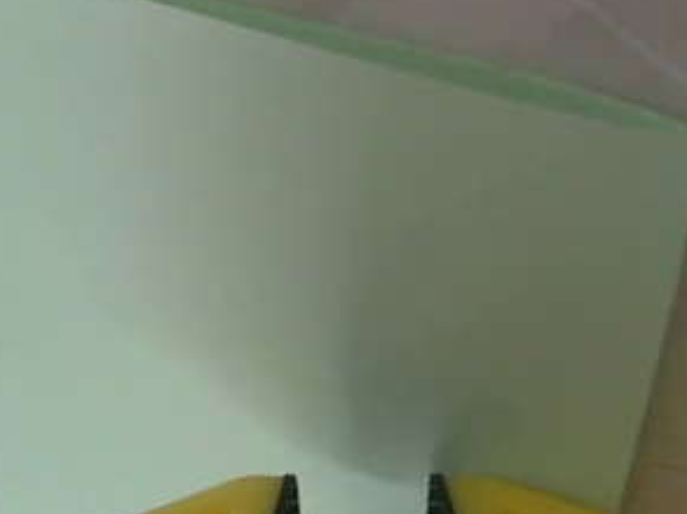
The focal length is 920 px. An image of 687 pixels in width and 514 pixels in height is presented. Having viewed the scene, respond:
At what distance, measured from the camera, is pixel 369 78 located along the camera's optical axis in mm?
78

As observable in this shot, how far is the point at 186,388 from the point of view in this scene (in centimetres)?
11.2

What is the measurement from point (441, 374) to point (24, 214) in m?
0.056

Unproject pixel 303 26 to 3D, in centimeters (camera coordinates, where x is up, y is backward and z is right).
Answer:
(2.0, -8.0, -0.4)

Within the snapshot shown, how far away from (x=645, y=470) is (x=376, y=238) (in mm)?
32

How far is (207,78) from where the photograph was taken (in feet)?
0.287

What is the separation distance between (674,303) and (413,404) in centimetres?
3.0

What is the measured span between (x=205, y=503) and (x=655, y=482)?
4.1 centimetres

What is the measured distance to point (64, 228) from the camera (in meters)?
0.110

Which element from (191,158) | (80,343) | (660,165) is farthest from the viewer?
(80,343)

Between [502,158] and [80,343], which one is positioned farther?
[80,343]

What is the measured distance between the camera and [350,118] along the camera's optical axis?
0.267ft

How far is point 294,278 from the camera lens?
94 millimetres

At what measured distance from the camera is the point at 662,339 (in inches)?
3.03

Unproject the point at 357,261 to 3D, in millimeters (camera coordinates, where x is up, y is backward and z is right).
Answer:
(0, -89, 1)

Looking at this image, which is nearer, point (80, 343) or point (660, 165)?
point (660, 165)

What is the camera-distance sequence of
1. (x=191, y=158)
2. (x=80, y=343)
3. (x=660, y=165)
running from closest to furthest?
(x=660, y=165) < (x=191, y=158) < (x=80, y=343)

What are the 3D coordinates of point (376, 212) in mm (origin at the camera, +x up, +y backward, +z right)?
(4, -85, 3)

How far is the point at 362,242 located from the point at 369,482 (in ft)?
0.100

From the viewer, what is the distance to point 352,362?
0.315 feet

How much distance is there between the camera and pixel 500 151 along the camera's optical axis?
0.075 meters

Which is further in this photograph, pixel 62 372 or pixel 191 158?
pixel 62 372

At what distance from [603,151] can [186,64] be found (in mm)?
41
